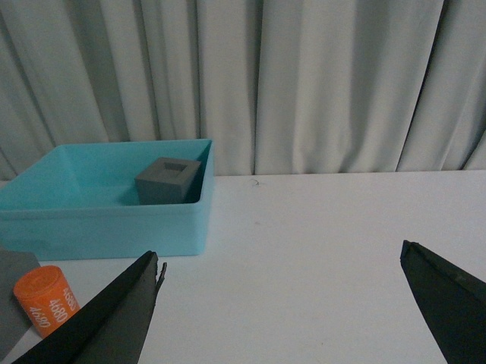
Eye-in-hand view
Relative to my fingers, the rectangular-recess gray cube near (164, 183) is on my left.
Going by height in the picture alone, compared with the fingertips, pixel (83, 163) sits higher.
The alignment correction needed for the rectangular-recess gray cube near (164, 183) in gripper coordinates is 0.140 m left and 0.178 m down.
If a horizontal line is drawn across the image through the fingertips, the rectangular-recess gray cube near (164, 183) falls above it.
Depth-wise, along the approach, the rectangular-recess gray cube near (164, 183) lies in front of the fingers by 0.358 m.
